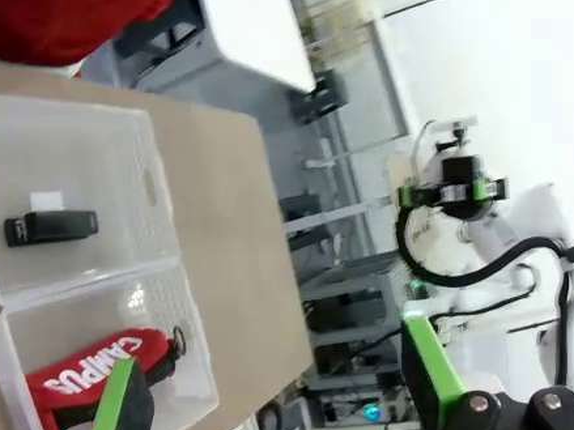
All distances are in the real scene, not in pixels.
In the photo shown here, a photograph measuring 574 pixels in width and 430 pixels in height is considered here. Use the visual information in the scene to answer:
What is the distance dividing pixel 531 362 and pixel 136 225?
370.0cm

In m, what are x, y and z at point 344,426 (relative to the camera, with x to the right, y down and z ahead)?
(0.366, 1.299, 2.719)

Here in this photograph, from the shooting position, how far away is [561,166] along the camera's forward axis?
3.324 metres

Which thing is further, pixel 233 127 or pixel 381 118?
pixel 381 118

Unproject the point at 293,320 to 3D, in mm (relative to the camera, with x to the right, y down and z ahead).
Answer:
(16, 237, 1050)

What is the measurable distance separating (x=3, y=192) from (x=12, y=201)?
0.016m

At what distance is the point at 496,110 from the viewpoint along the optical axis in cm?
351.4

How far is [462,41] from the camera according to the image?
3572 mm

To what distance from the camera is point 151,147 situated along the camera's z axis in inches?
25.02

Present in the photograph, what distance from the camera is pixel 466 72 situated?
3594 mm

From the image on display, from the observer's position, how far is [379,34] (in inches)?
129.79

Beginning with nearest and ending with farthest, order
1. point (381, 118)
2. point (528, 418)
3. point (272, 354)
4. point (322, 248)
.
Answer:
point (528, 418)
point (272, 354)
point (322, 248)
point (381, 118)

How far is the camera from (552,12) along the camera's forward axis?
3196 millimetres

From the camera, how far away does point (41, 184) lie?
53.2 centimetres

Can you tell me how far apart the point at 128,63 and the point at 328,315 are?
184.4cm

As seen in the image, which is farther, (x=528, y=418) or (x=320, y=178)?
(x=320, y=178)

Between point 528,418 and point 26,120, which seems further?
point 26,120

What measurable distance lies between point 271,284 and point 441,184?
47.3 centimetres

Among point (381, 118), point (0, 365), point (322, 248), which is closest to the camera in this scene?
point (0, 365)

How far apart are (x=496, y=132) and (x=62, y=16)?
142.86 inches

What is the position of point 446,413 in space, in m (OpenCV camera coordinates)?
(0.037, 0.045, 0.099)

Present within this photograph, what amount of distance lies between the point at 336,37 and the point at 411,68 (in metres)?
0.708

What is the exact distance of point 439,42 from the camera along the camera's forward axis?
144.11 inches
